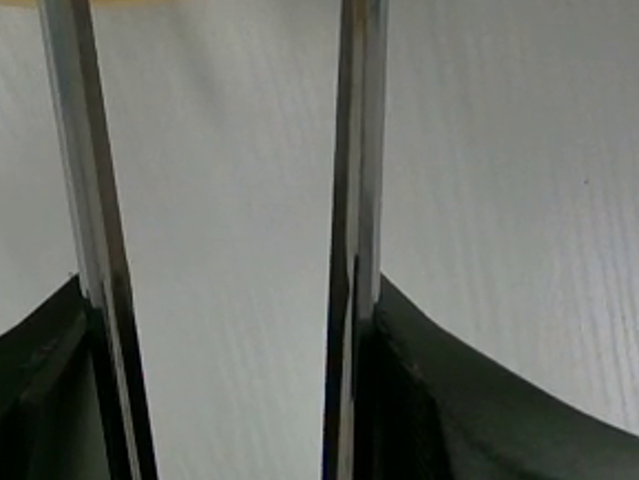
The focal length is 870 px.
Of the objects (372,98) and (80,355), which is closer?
(80,355)

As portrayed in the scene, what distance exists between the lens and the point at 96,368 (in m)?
0.11

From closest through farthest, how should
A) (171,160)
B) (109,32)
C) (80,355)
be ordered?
(80,355) < (109,32) < (171,160)

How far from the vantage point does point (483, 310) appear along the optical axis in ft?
0.82

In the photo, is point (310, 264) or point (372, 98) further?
point (310, 264)

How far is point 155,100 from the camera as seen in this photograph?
20.5 cm

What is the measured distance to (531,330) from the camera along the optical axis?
0.26 meters

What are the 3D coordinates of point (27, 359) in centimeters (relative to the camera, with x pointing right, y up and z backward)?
(-3.3, -1.4, -9.7)

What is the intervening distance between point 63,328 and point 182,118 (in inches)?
4.28

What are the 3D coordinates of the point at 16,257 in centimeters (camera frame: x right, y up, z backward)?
(-8.2, -0.5, -22.8)

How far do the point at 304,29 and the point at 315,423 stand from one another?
127 mm

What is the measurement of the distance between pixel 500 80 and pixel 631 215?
55 millimetres

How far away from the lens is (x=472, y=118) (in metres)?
0.21

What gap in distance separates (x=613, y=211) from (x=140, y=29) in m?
0.13

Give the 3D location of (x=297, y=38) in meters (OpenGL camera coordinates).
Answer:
(-0.005, 0.047, -0.198)

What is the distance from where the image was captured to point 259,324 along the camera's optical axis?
0.25 m

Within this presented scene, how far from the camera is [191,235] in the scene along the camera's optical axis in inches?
8.97

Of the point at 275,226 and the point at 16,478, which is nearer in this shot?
the point at 16,478

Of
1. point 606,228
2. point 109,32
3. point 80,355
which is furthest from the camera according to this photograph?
point 606,228

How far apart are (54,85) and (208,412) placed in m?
0.12

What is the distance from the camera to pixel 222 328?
246 millimetres

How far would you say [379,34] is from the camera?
199 mm

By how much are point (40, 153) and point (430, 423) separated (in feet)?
0.51
